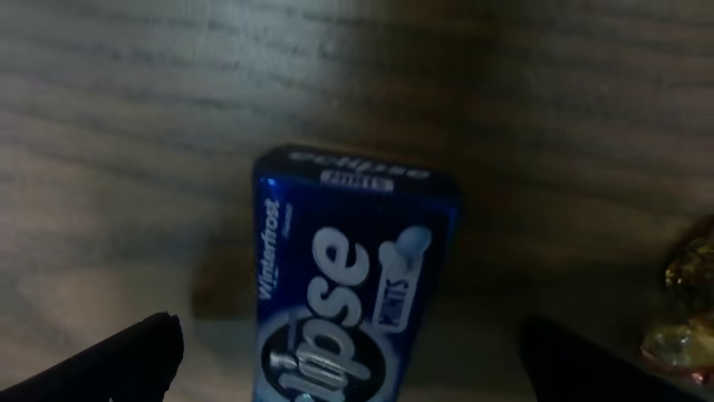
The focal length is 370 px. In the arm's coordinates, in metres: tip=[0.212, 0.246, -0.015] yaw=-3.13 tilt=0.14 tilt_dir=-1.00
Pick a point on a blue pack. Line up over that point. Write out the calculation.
Blue pack: at (339, 278)
Where the gripper would land: (356, 316)
Offset right in the picture ≈ -0.003 m
Offset up in the picture ≈ 0.023 m
Picture right, in the arm's axes = (cos(yaw), sin(yaw)) = (cos(-3.13), sin(-3.13)) = (-1.000, -0.012)
Picture up, in the arm's axes = (-sin(yaw), cos(yaw)) = (0.012, -1.000)
Move = offset right * picture right + offset up * picture up = -0.003 * (-1.000, -0.012) + 0.023 * (0.012, -1.000) = (0.003, -0.023) m
New position = tip + move = (0.212, 0.246) + (0.003, -0.023) = (0.215, 0.223) m
Distance to move = sqrt(0.003^2 + (-0.023)^2) = 0.023 m
Lined up before moving (within 0.02 m)? 0.023 >= 0.02, so no
